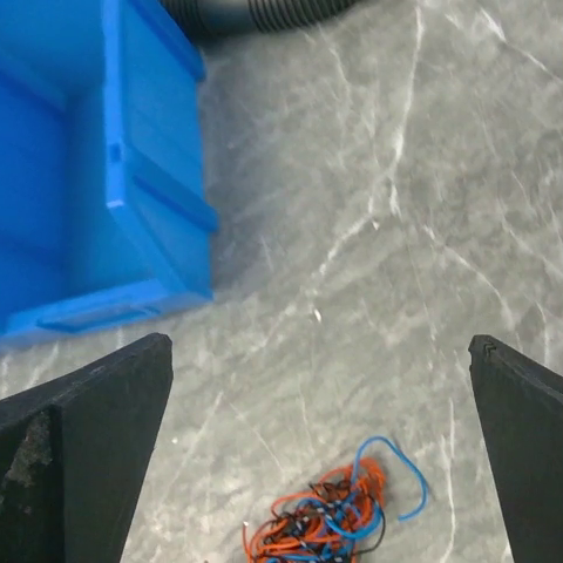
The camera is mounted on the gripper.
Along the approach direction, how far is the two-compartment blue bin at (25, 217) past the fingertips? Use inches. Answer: 7.7 inches
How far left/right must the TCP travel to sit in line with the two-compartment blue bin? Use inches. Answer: Left by 9.0 inches
